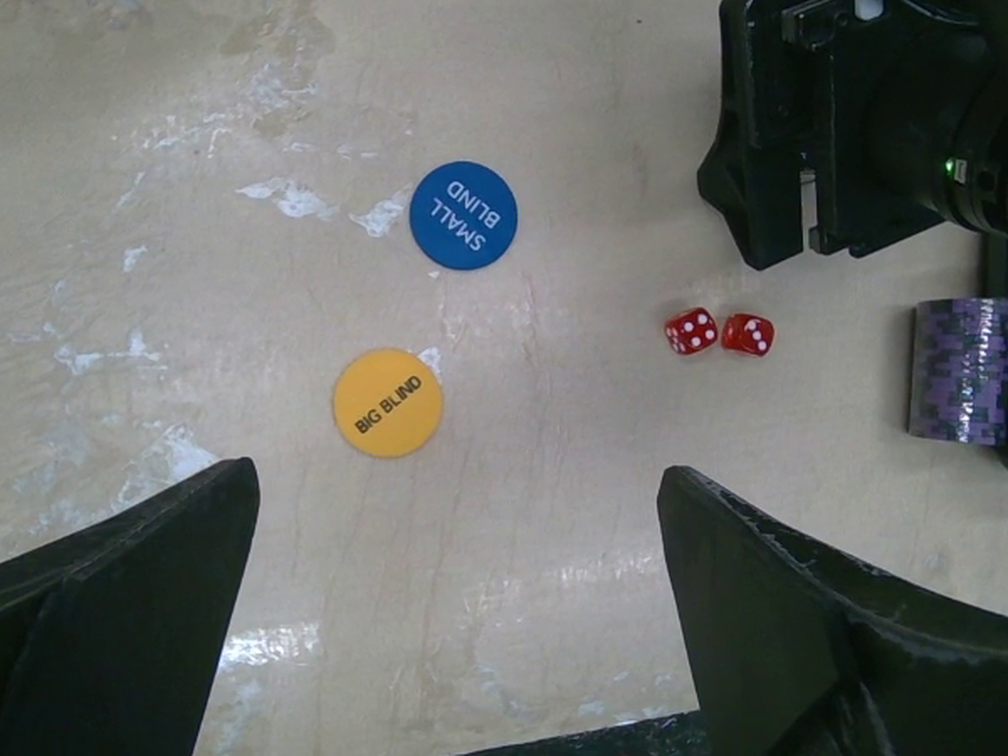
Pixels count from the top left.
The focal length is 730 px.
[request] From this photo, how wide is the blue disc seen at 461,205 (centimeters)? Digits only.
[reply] 4.8
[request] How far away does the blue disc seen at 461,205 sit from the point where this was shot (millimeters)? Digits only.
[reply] 327
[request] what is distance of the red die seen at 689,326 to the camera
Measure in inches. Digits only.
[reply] 13.0
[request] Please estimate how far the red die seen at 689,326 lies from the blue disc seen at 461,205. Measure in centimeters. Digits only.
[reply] 11.7
